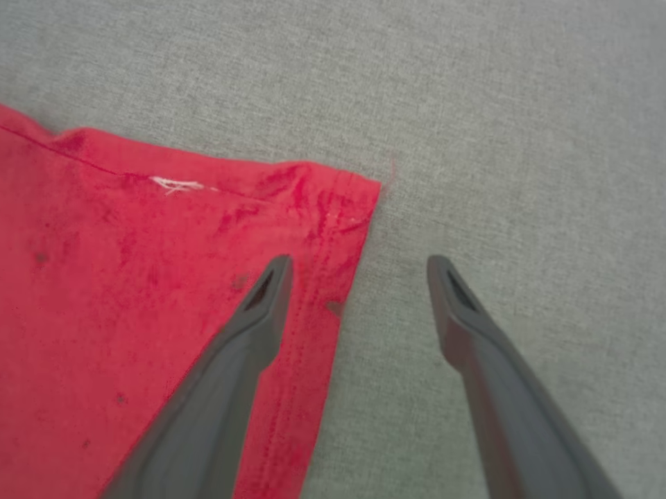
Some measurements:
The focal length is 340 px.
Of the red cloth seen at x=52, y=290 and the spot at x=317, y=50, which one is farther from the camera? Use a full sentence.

From the camera's viewpoint, the farther of the spot at x=317, y=50 and the red cloth seen at x=52, y=290 is the spot at x=317, y=50.

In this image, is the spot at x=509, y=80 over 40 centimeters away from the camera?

No.

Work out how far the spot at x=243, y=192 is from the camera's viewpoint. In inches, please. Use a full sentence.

Measured from the camera, the spot at x=243, y=192 is 5.4 inches away.

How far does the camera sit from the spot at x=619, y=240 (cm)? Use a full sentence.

The spot at x=619, y=240 sits 15.5 centimeters from the camera.

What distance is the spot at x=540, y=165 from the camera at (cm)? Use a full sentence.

From the lens, the spot at x=540, y=165 is about 15.9 centimeters away.

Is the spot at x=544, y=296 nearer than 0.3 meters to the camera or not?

Yes.

